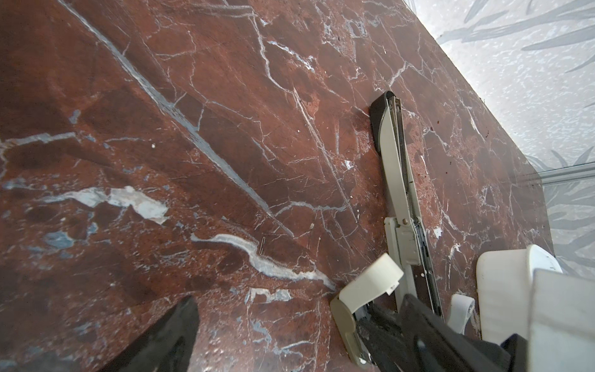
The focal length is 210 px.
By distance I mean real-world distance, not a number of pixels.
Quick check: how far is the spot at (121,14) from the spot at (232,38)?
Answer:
3.0 inches
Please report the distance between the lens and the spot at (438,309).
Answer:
8.4 inches
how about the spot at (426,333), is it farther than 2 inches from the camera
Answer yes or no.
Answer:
yes
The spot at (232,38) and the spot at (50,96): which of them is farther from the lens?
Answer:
the spot at (232,38)
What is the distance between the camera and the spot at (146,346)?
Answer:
2.6 inches
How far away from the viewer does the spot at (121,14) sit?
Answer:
5.8 inches
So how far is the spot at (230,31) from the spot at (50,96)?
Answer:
5.2 inches
